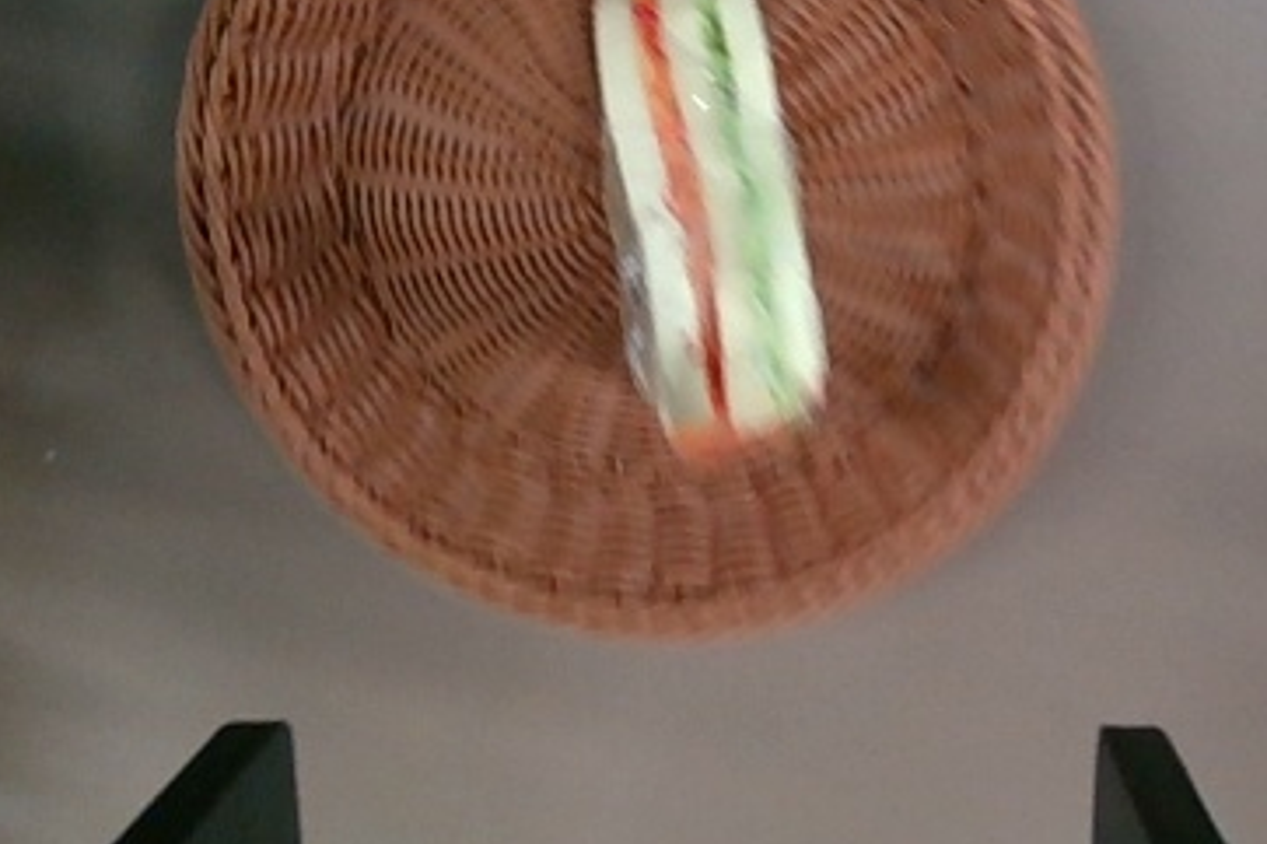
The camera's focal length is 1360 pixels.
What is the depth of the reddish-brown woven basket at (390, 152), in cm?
42.8
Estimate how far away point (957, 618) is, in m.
0.53
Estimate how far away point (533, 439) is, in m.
0.50
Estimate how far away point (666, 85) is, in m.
0.40
